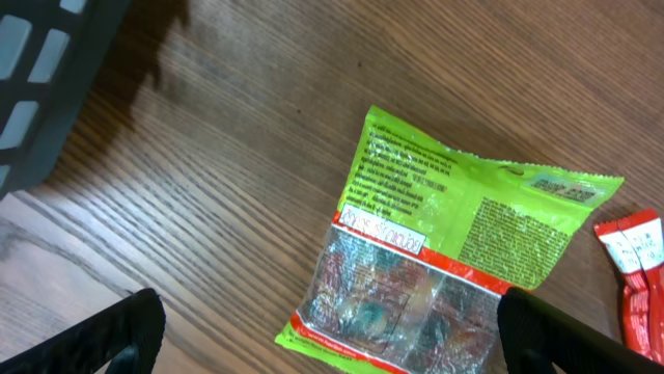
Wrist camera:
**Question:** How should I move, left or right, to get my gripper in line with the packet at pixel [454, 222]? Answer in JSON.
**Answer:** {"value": "right"}

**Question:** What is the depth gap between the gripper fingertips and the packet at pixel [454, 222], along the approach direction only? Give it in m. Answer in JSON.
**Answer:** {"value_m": 0.089}

